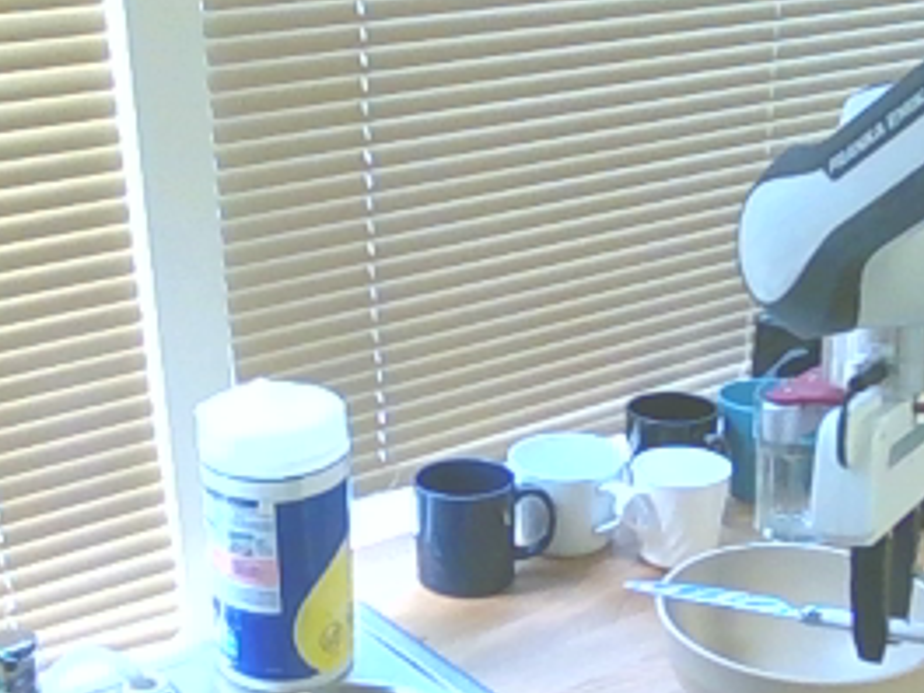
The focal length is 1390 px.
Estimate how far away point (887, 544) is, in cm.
84.0
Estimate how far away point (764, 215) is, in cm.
71.3
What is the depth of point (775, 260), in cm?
70.7
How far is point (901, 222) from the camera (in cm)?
63.0
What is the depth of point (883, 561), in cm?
83.9
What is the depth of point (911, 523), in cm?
88.5
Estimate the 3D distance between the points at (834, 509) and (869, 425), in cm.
5.1
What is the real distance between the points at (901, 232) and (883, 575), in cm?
27.5
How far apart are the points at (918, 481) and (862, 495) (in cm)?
9.8
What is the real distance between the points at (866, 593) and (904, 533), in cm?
6.3
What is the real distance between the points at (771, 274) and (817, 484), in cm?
14.4
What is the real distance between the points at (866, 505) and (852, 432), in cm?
4.2
